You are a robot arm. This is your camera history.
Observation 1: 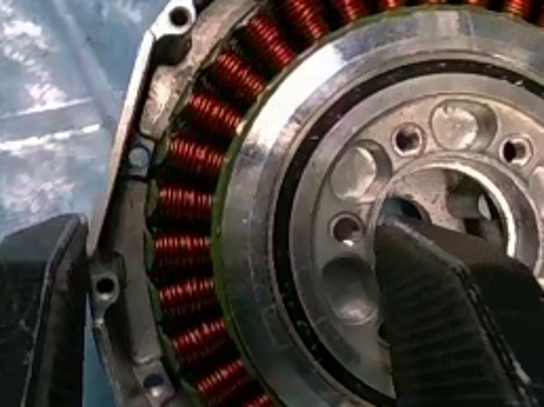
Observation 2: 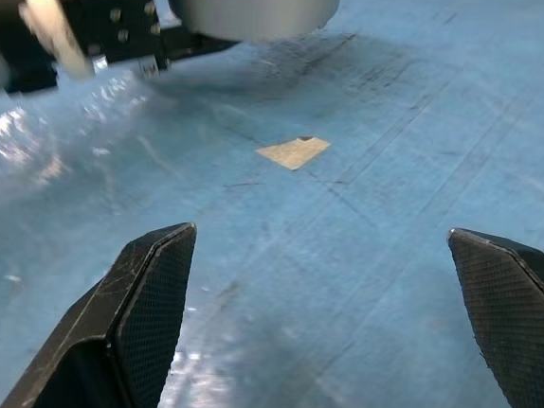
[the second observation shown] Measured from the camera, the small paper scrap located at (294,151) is 7 in away.
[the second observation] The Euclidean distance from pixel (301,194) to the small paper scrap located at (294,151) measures 1 in.
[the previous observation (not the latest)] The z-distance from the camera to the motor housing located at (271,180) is 4 in.
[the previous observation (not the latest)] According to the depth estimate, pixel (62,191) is 5 in from the camera.
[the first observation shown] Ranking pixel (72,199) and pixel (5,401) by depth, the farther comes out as pixel (72,199).
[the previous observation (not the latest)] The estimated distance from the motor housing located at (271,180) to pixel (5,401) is 2 in.
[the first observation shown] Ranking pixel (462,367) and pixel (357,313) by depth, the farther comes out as pixel (357,313).
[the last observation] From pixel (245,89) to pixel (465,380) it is 7 in.
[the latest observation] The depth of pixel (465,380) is 4 in.
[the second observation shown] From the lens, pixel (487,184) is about 6 in away.
